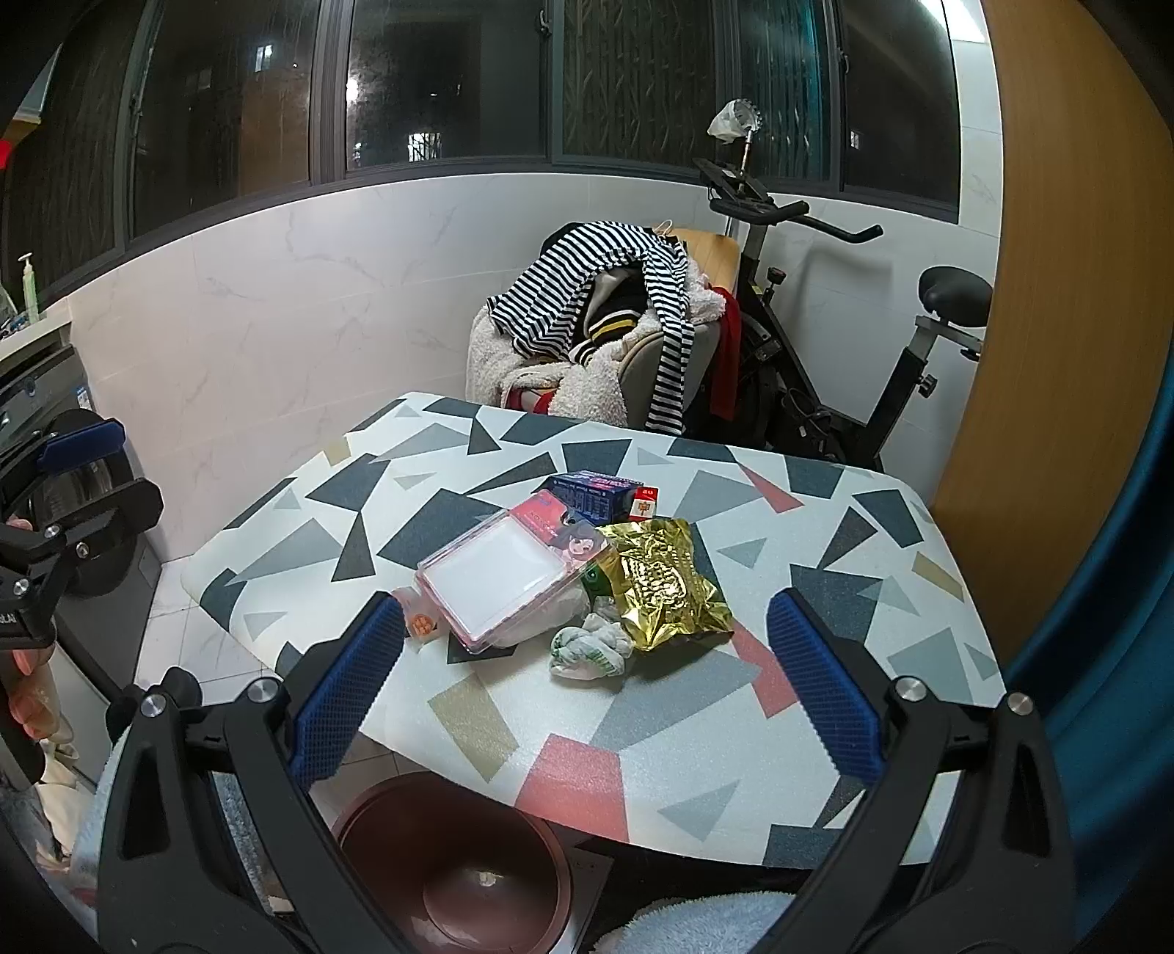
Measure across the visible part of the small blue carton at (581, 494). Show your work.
True span ≈ 10.3 cm
Edges: (541, 484), (630, 507)
Apparent span = sqrt((630 - 541)^2 + (507 - 484)^2) = 92 px
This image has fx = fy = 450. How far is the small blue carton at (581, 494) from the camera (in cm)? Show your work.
Distance = focal length * true span / apparent span = 450 * 10.3 / 92 = 50.4 cm
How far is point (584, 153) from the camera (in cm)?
134.6
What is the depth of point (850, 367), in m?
1.211
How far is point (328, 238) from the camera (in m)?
0.953
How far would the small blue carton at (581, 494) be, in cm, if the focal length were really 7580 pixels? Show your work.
Distance = focal length * true span / apparent span = 7580 * 10.3 / 92 = 848.6 cm
